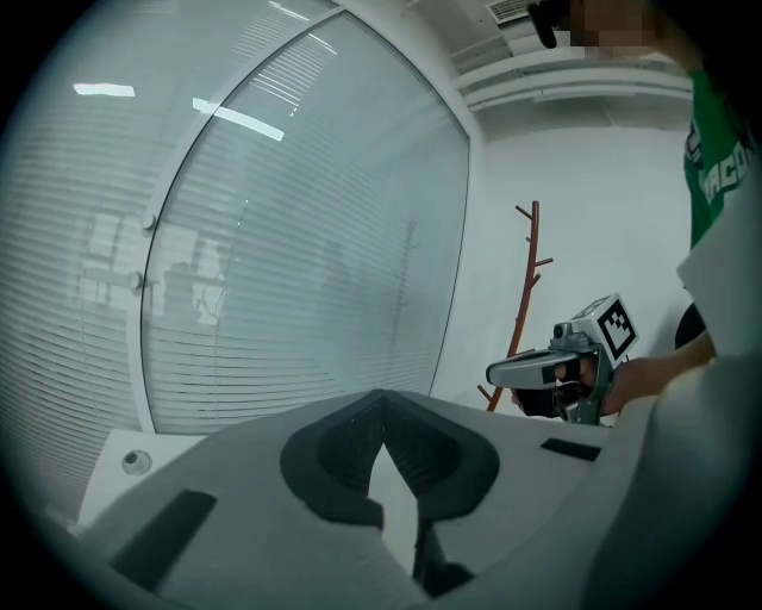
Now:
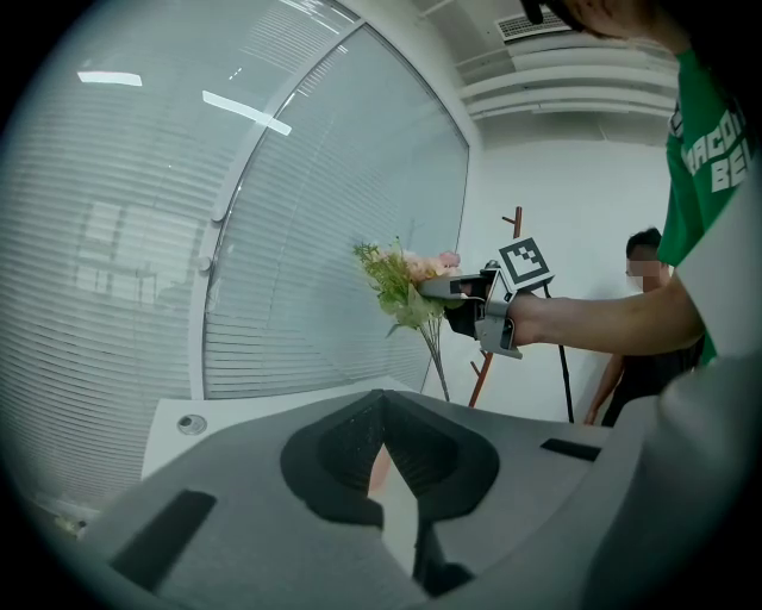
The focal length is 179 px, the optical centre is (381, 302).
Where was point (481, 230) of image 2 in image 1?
[489, 226]
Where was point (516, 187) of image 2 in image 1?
[523, 180]
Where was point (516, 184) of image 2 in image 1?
[523, 176]
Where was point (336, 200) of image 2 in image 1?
[302, 191]
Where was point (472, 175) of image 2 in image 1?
[474, 169]
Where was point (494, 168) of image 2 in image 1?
[498, 161]
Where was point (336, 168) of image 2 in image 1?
[303, 152]
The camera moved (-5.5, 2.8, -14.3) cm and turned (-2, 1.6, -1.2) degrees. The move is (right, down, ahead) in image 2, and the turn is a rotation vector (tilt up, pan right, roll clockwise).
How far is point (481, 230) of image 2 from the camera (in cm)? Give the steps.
Match in image 1: (489, 226)
Lens distortion: too large to triangulate
Depth ≈ 106.4 cm
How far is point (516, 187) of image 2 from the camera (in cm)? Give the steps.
Match in image 1: (523, 180)
Lens distortion: too large to triangulate
Depth ≈ 100.2 cm
